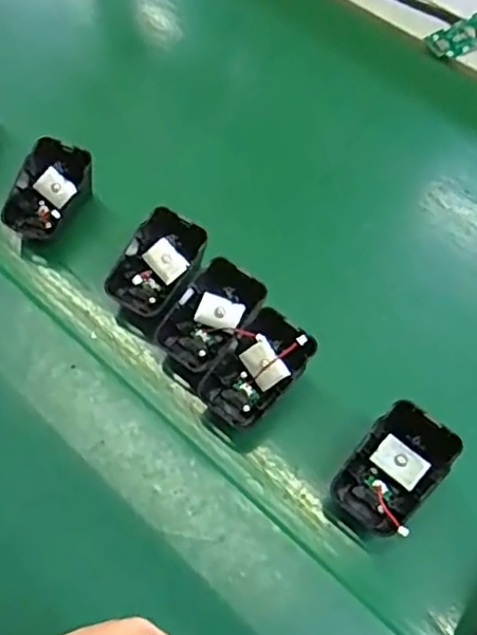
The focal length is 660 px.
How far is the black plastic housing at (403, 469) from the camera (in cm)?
36.2
